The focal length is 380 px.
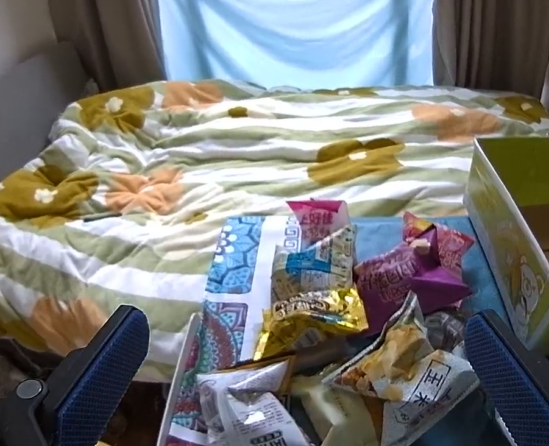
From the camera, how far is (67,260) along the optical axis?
804 millimetres

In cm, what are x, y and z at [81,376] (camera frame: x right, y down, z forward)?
(-4.9, 3.9, 8.0)

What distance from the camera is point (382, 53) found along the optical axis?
1.498m

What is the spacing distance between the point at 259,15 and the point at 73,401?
1665 millimetres

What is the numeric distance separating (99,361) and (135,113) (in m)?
1.275

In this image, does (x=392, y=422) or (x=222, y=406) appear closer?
(x=392, y=422)

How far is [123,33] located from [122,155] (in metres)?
0.612

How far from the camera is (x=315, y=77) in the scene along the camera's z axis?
1595 mm

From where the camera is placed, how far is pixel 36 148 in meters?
1.088

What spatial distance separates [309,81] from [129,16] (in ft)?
2.771

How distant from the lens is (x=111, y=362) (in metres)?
0.092

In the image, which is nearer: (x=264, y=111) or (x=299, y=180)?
(x=299, y=180)

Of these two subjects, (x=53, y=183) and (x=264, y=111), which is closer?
(x=53, y=183)

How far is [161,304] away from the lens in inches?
29.26

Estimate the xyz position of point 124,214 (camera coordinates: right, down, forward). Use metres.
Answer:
(-0.408, -0.020, 0.964)

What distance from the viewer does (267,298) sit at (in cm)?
48.2

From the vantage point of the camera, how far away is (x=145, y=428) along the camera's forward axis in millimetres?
982

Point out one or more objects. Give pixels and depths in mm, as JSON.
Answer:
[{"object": "flowered quilt", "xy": [218, 172], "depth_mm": 1055}, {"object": "purple packet", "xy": [406, 281], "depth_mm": 360}]
